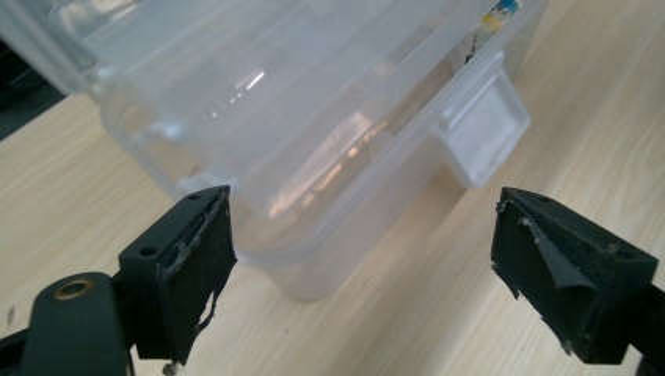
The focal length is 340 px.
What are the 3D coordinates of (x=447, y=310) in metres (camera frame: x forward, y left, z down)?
(0.224, -0.076, 0.081)

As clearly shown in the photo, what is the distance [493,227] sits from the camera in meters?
0.25

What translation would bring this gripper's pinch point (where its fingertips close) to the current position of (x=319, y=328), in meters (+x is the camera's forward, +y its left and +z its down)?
(0.116, 0.019, 0.087)

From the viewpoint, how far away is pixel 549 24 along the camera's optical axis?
35.8 centimetres

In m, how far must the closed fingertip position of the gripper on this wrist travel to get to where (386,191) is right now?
0.11

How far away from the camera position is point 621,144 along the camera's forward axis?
272 millimetres

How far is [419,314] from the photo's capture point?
22.6 centimetres

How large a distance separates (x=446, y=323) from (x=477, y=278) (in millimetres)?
39

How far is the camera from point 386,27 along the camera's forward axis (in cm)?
39.1

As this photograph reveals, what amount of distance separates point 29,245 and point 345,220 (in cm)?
30.7

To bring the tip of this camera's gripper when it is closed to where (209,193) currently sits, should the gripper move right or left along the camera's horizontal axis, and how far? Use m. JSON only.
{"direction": "left", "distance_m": 0.042}

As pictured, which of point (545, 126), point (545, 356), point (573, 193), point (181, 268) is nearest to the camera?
point (181, 268)

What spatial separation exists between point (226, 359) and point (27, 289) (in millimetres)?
189

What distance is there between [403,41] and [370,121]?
0.397ft

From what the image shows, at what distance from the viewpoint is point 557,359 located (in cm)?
20.2

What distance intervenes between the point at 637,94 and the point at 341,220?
1.005ft

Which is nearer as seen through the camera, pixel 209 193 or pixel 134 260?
pixel 134 260

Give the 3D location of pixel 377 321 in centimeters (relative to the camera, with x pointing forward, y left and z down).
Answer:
(22.7, -3.0, 8.9)

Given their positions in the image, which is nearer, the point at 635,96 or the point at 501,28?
the point at 501,28

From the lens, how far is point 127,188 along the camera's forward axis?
318 millimetres

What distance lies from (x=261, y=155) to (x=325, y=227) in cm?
16.7

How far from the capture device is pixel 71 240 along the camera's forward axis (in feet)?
0.97

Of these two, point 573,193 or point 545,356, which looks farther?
point 573,193

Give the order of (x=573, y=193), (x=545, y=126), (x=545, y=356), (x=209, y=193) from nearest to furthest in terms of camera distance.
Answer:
(x=209, y=193)
(x=545, y=356)
(x=573, y=193)
(x=545, y=126)

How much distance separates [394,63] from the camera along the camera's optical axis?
35.8 centimetres

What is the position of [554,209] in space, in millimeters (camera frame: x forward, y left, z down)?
(80, -52, 5)

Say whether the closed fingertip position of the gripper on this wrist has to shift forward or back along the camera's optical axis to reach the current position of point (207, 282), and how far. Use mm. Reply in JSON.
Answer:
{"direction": "back", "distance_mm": 32}
